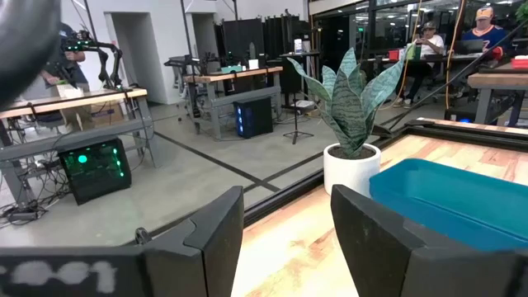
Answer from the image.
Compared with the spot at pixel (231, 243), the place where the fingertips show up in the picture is higher.
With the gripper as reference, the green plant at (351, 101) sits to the right.
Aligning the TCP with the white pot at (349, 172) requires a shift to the right.
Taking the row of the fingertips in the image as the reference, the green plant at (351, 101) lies above it.
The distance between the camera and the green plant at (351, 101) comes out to 0.38 metres.
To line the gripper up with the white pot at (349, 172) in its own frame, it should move 0.12 metres right and 0.13 metres down.
